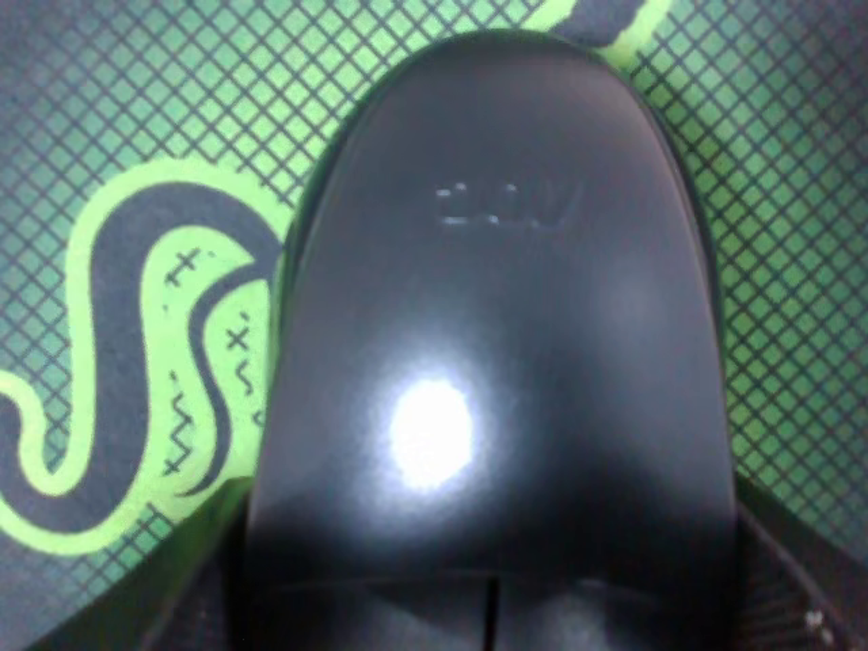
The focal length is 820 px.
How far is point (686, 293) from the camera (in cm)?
9.2
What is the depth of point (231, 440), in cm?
13.7
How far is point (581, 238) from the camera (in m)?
0.090
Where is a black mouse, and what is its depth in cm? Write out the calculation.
Position in the image: (495, 464)
Edge pixels: (280, 341), (719, 341)
Size in the image = 719 - 280 = 439 px
Physical size: about 4.9 cm
Depth = focal length * physical size / size in the image = 820 * 4.9 / 439 = 9.2 cm
